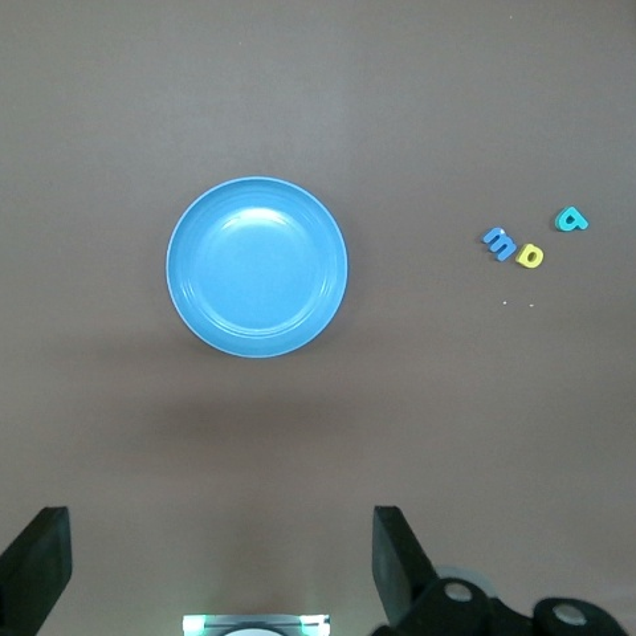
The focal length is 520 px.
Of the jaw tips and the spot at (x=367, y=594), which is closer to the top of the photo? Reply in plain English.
The jaw tips are nearer the top of the photo than the spot at (x=367, y=594).
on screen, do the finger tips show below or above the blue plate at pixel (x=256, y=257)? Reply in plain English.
The finger tips appear below the blue plate at pixel (x=256, y=257) in the photo.
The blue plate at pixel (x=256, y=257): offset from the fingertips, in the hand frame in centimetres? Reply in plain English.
1.0 cm to the right, 10.0 cm up and 42.4 cm forward.
